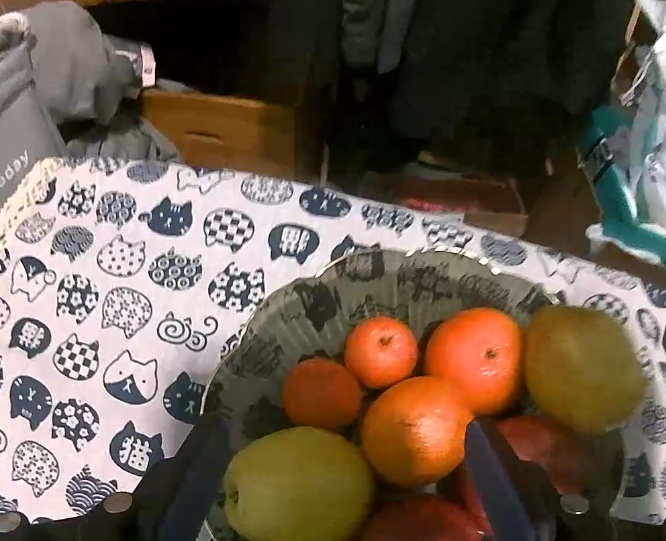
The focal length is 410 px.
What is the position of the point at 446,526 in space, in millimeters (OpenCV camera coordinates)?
(53, 117, 159)

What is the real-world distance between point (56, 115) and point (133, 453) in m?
0.536

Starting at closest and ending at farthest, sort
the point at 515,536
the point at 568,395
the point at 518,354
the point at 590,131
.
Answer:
the point at 515,536 < the point at 568,395 < the point at 518,354 < the point at 590,131

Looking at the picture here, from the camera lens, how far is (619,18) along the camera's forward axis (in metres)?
0.348

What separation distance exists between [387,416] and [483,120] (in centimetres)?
53.0

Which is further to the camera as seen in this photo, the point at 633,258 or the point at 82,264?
the point at 633,258

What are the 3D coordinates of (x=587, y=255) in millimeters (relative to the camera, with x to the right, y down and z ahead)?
(329, -27, 463)

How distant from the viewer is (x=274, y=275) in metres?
0.299

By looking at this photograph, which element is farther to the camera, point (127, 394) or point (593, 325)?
point (127, 394)

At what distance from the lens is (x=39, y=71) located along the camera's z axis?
0.438 metres

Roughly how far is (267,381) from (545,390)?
6.72 inches

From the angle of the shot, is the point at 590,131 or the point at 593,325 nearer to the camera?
the point at 593,325

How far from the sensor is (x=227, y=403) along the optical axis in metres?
0.241

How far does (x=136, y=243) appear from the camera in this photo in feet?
1.000

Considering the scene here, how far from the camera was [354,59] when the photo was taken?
47.7cm

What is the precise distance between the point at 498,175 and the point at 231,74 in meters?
0.557

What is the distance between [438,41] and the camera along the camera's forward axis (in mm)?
390

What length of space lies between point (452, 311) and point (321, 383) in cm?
12.0

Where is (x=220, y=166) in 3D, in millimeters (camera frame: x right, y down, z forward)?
(-229, -216, 805)

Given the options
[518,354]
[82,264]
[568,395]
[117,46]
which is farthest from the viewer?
[117,46]

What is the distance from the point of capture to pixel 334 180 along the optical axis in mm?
857

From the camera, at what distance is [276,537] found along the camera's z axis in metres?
0.164

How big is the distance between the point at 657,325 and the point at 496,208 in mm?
434
